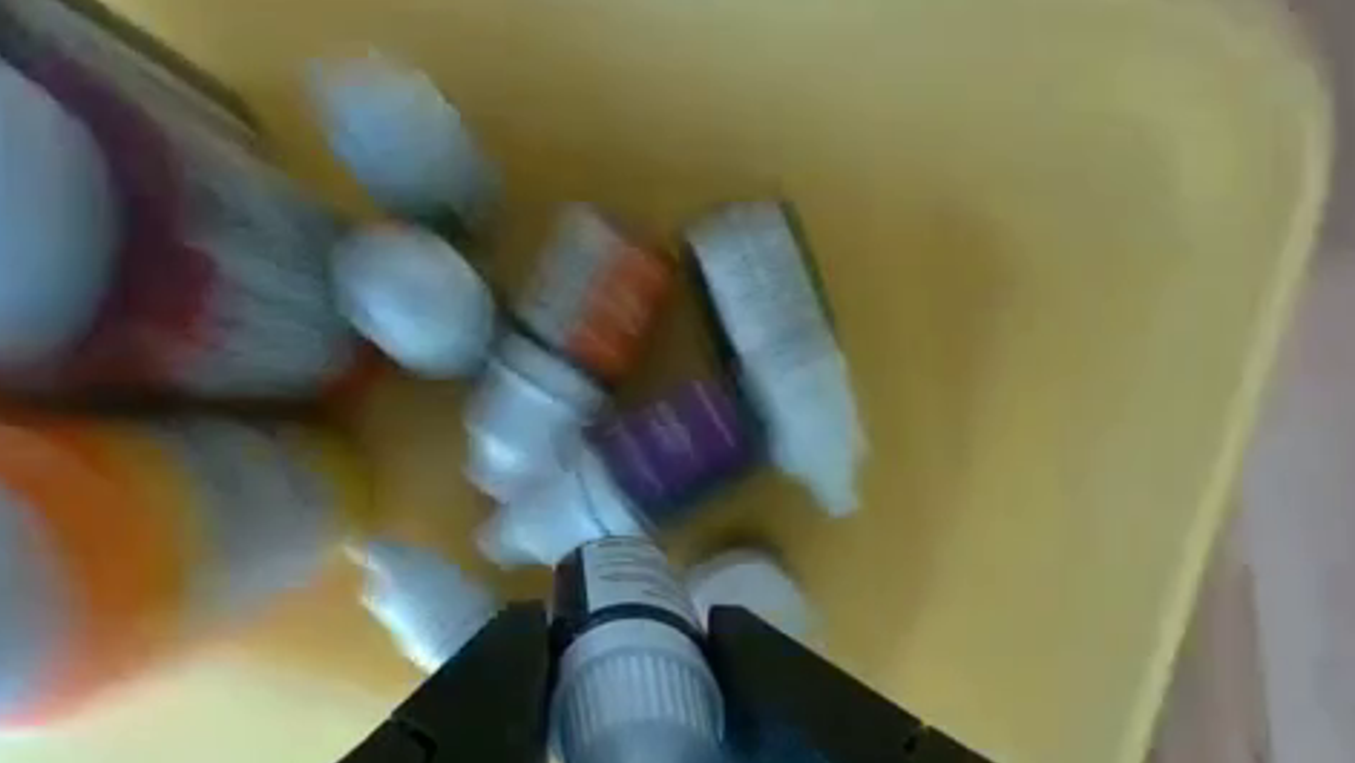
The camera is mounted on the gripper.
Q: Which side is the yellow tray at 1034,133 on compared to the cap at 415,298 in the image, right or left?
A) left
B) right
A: B)
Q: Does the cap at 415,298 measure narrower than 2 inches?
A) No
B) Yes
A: B)
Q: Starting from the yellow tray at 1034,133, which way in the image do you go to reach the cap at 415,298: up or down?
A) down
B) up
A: A)
